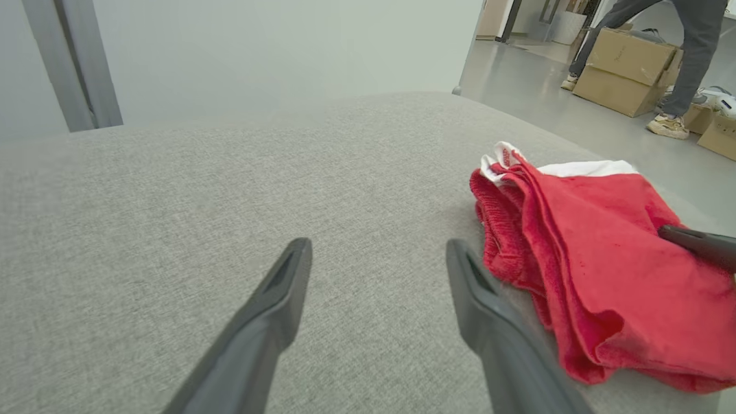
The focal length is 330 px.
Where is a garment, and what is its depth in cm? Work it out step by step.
Pixel: (601, 269)
Endpoints: (496, 155), (712, 392)
Apparent size = sqrt((712 - 496)^2 + (392 - 155)^2) = 321 px
True size: about 18.9 cm
Distance = focal length * true size / apparent size = 330 * 18.9 / 321 = 19.4 cm
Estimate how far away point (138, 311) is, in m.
0.149
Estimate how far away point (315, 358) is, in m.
0.148
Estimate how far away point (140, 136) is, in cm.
28.2
